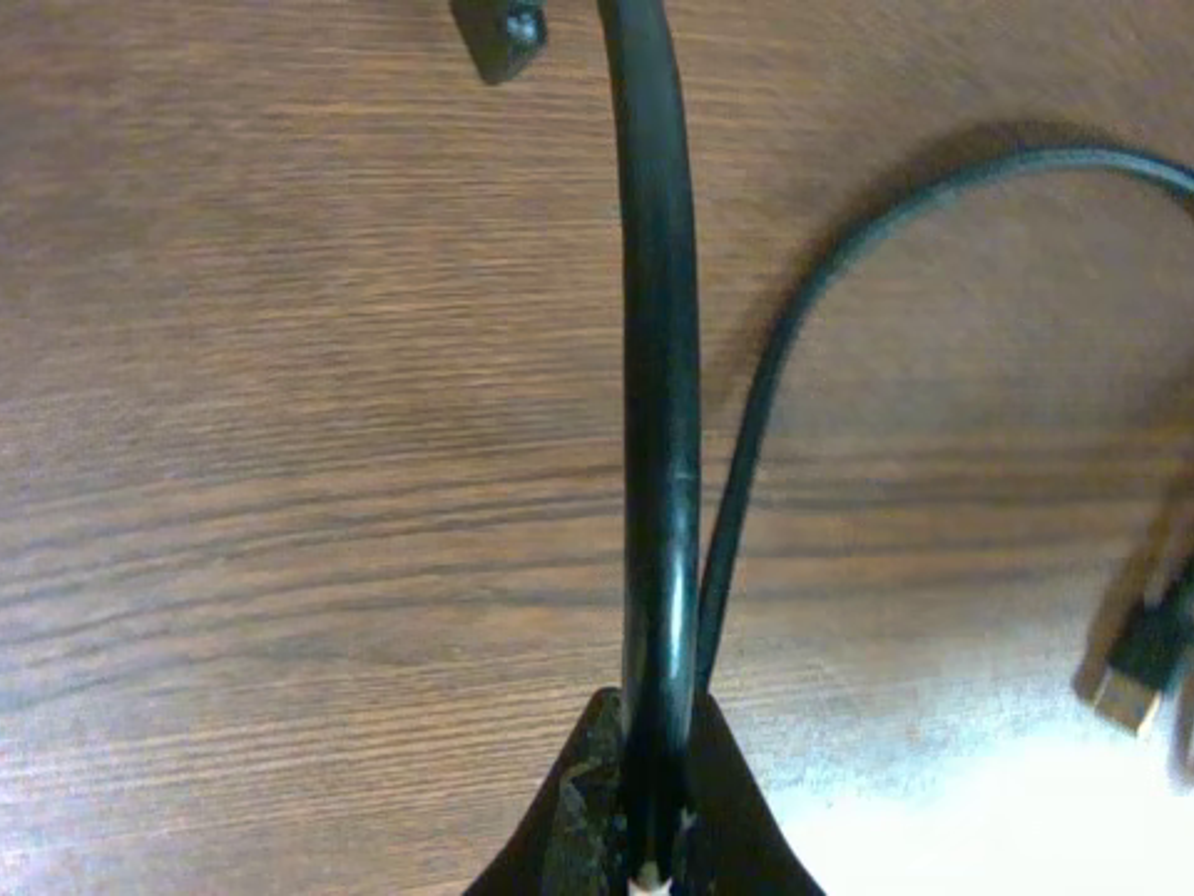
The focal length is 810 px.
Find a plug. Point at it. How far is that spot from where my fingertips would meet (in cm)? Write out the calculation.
Where the fingertips would meet: pixel (660, 735), depth: about 9.5 cm
Plug: pixel (1155, 645), depth: about 21.1 cm
Ahead = object depth - fingertip depth = 21.1 - 9.5 = 11.6 cm
Right of the fingertips: about 12.9 cm
Down from the fingertips: about 1.8 cm
Distance = sqrt(ahead^2 + right^2 + down^2) = sqrt(11.6^2 + 12.9^2 + 1.8^2) = 17.4 cm
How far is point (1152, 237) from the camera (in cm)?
19.2
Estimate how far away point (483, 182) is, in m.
0.156
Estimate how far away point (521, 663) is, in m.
0.174
